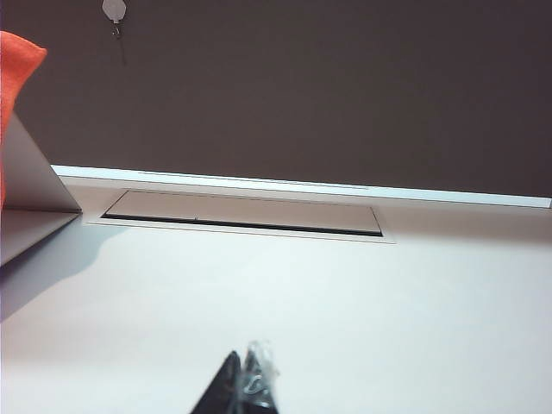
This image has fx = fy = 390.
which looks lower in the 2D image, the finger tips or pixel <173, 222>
The finger tips.
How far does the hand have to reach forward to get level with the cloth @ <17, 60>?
Approximately 275 mm.
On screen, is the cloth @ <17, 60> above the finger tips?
Yep.
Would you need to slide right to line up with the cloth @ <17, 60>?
Nope
